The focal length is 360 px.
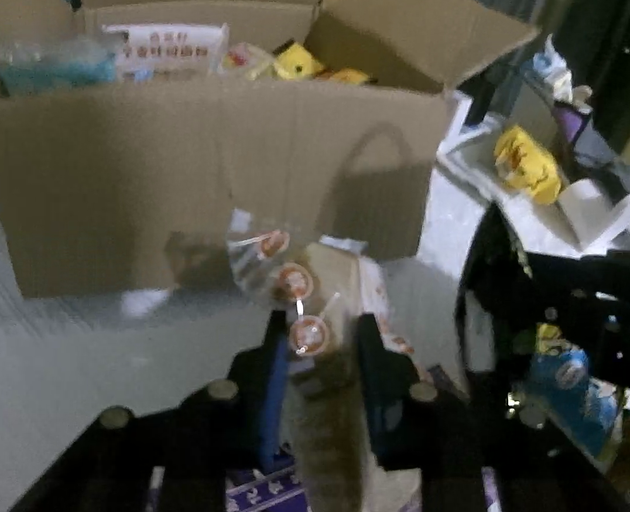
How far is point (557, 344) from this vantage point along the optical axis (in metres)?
0.212

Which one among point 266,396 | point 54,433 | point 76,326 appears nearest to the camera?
point 266,396

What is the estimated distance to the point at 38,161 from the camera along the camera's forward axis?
124 mm

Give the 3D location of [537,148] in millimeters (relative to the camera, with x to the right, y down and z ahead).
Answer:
(251, -118, 336)

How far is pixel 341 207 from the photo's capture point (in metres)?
0.208

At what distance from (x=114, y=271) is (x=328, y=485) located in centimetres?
14.8

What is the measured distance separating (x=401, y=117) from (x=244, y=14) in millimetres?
246

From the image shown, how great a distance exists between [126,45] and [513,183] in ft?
1.366

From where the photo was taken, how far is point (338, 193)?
0.662 ft

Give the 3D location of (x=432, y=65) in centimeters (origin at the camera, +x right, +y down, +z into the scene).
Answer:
(8.5, -13.7, 22.5)

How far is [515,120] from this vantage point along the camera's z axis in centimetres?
45.2

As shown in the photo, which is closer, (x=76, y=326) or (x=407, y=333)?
(x=76, y=326)

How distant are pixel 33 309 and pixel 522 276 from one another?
0.276 meters

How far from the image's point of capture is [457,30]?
0.233 metres

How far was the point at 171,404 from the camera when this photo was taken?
0.169 meters

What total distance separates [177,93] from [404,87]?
176mm

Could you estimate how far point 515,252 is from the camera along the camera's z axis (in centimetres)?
15.3

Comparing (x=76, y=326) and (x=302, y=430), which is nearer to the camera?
(x=302, y=430)

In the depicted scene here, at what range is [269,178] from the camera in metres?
0.179

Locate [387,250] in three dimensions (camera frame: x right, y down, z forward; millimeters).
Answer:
(50, -4, 243)

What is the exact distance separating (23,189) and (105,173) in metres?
0.045

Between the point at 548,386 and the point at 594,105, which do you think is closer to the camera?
the point at 548,386

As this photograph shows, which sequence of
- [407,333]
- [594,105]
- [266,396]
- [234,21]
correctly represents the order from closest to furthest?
[266,396]
[407,333]
[234,21]
[594,105]
